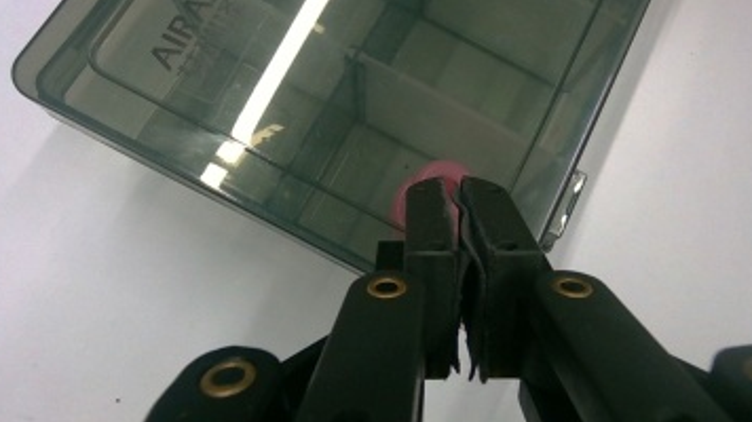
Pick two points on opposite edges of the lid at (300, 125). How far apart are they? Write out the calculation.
Actual size ≈ 12.9 cm
Edge pixels: (79, 125), (590, 125)
Size in the image = 590 − 79 = 511 px
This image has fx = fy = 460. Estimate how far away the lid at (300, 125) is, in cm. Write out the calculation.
Depth = focal length × actual size ÷ size in the image = 460 × 12.9 ÷ 511 = 11.6 cm
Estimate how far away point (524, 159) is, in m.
0.119
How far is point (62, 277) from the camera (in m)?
0.143
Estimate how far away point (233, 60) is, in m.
0.119
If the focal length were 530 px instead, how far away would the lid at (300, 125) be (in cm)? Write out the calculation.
Depth = focal length × actual size ÷ size in the image = 530 × 12.9 ÷ 511 = 13.4 cm
